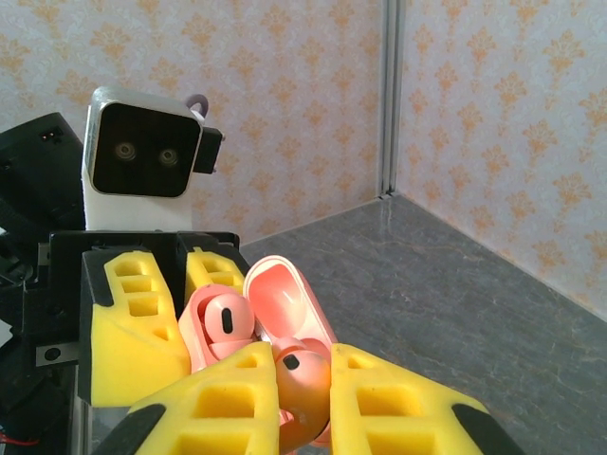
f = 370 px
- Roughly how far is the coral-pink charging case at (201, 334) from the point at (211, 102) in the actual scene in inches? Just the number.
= 26.4
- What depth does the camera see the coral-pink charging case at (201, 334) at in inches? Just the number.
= 4.4
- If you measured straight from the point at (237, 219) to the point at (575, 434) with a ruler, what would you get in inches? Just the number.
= 26.7
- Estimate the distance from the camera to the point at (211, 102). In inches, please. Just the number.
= 27.8
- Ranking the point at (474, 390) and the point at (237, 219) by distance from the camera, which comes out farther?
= point at (237, 219)
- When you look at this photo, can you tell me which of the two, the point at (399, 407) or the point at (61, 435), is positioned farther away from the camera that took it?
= point at (61, 435)
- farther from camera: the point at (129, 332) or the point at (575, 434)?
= point at (575, 434)
